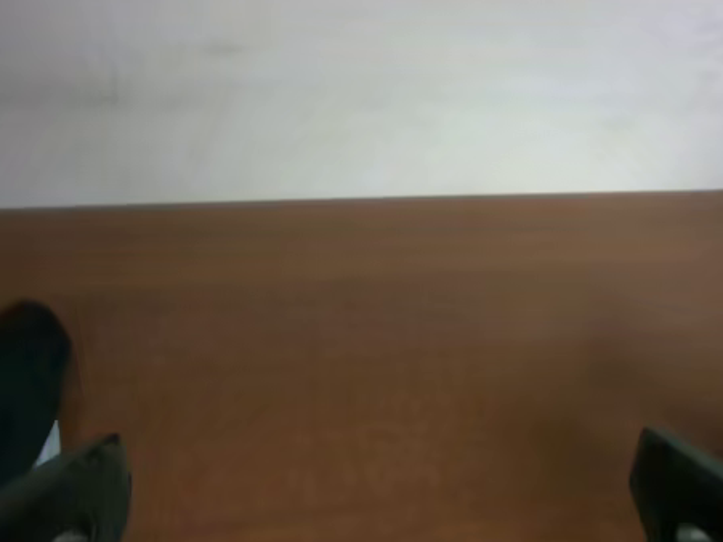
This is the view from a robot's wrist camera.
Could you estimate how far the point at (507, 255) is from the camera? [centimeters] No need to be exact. 54cm.
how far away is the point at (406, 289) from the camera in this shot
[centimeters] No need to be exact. 49cm.
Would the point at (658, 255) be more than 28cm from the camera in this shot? Yep.
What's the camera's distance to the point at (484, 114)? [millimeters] 583mm.
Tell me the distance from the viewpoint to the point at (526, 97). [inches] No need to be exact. 23in.
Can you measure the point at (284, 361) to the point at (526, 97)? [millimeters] 397mm.
